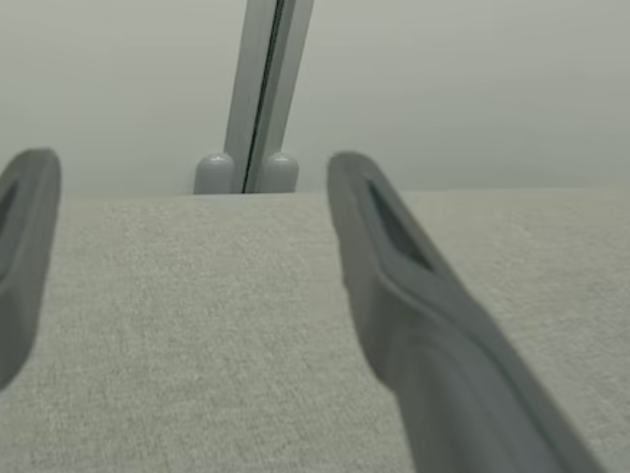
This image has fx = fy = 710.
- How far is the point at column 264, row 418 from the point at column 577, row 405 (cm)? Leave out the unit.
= 13.0
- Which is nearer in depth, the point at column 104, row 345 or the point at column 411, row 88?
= point at column 104, row 345
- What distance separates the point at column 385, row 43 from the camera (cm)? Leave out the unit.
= 70.0
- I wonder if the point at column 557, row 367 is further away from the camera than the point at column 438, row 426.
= yes
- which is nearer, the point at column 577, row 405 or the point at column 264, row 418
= point at column 264, row 418
